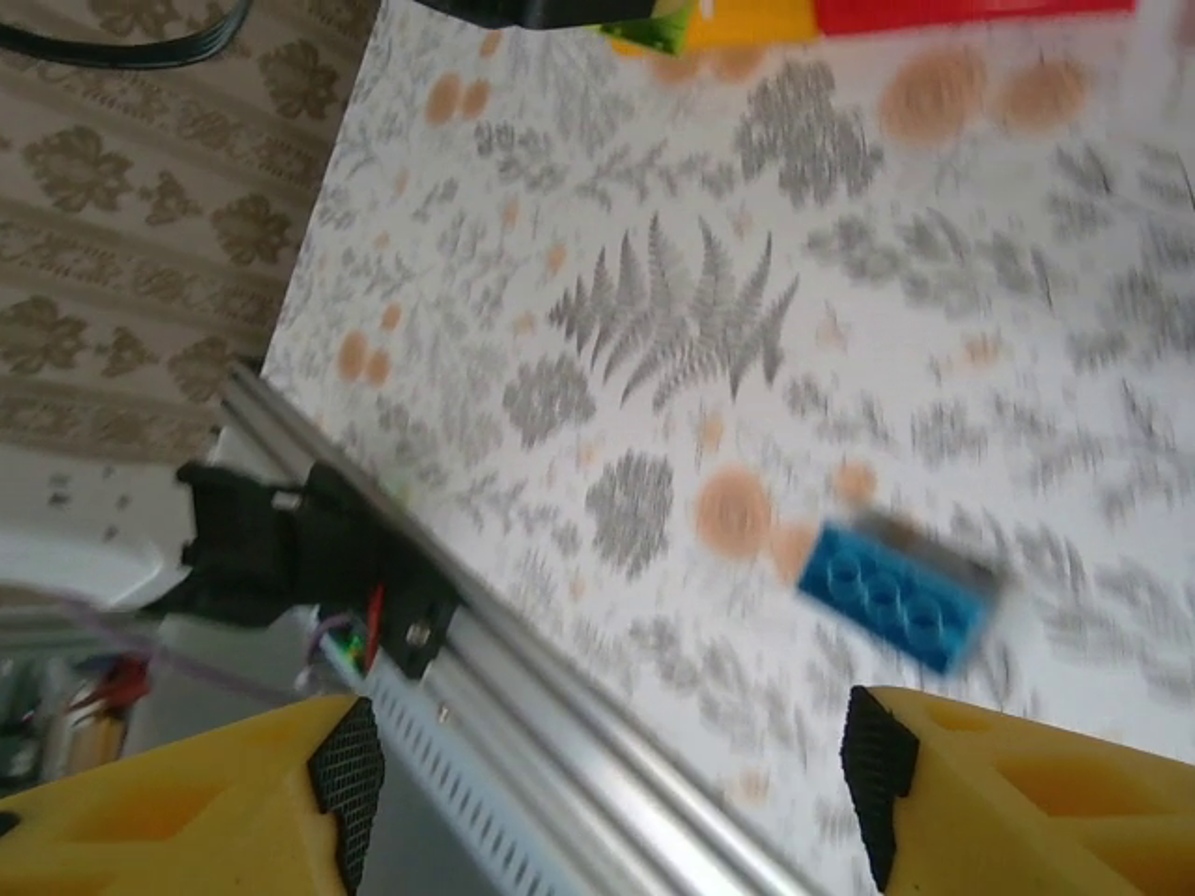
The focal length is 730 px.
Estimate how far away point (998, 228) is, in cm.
27.5
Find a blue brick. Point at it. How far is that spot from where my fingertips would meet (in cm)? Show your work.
Where the fingertips would meet: at (612, 725), depth ≈ 9.3 cm
Blue brick: at (930, 616), depth ≈ 25.4 cm
Forward = object depth − fingertip depth = 25.4 − 9.3 = 16.1 cm
Right of the fingertips ≈ 11.4 cm
Down from the fingertips ≈ 2.4 cm
Straight-line distance = √(forward² + right² + down²) = √(16.1² + 11.4² + 2.4²) = 19.9 cm
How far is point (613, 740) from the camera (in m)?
0.362
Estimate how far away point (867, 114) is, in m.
0.315
